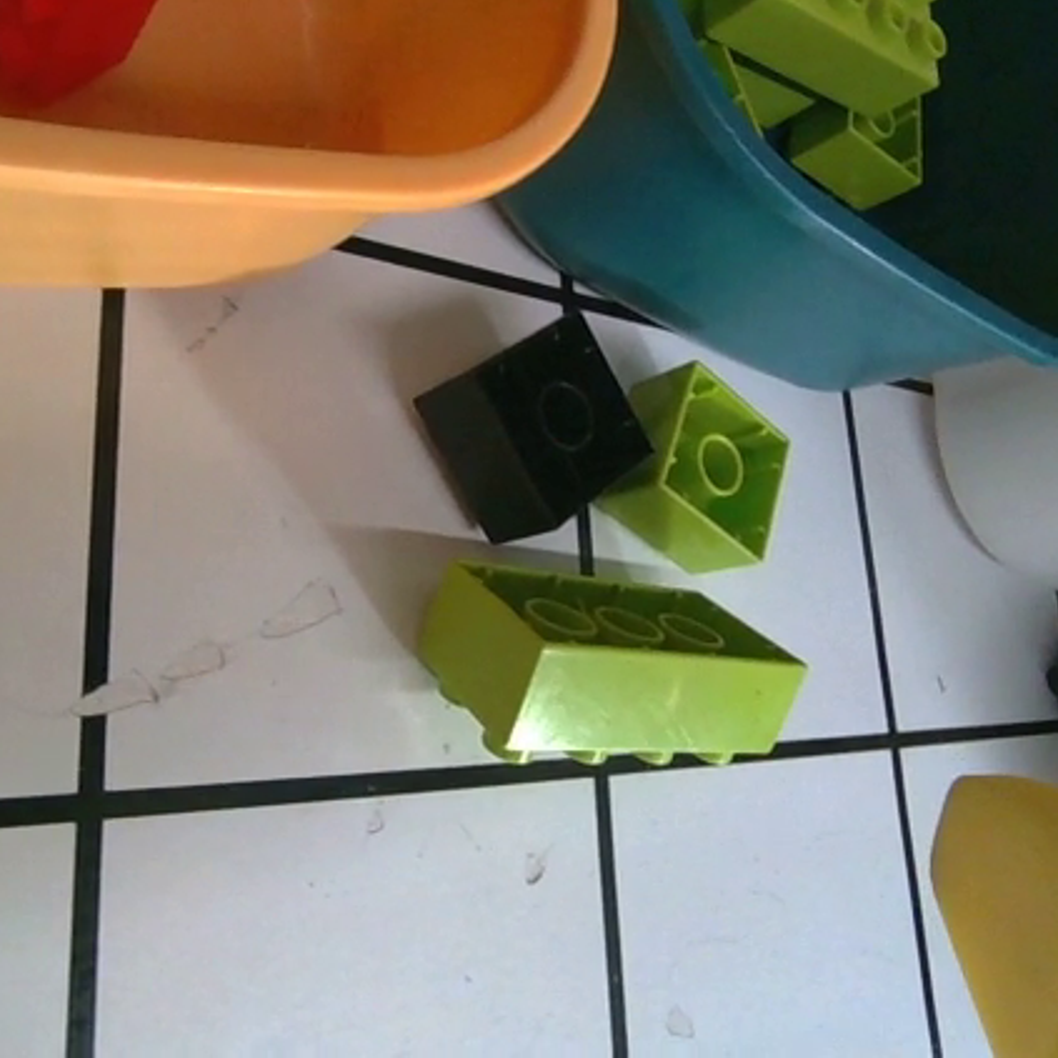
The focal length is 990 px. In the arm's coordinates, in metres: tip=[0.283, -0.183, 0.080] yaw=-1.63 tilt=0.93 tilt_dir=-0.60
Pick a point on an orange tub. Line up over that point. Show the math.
Orange tub: pixel (368, 56)
Spot straight below the gripper: (173, 799)
Offset right in the image ≈ 0.021 m
Offset up in the image ≈ 0.132 m
Image right, in the arm's axes = (cos(yaw), sin(yaw)) = (cos(-1.63), sin(-1.63)) = (-0.059, -0.998)
Image up, in the arm's axes = (-sin(yaw), cos(yaw)) = (0.998, -0.059)
Move = offset right × image right + offset up × image up = 0.021 × (-0.059, -0.998) + 0.132 × (0.998, -0.059) = (0.130, -0.029) m
New position = tip + move = (0.283, -0.183) + (0.130, -0.029) = (0.413, -0.212) m
Distance to move = √(0.130² + (-0.029)²) = 0.133 m
Already lined up (within 0.02 m)? 0.133 ≥ 0.02, so no
